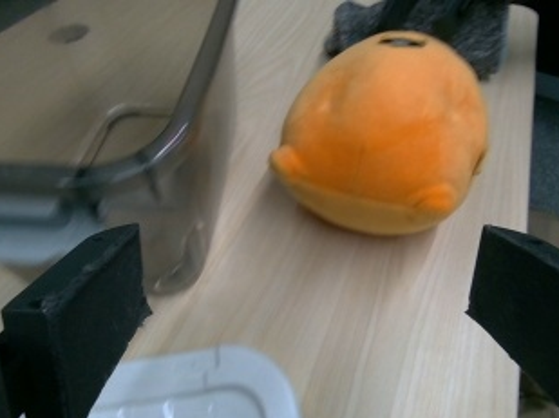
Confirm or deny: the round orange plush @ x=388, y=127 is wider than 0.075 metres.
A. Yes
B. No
A
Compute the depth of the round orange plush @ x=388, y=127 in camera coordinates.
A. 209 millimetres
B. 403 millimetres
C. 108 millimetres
A
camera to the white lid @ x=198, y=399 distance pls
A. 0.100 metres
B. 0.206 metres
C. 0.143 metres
B
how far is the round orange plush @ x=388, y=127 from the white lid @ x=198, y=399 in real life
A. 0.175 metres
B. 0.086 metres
A
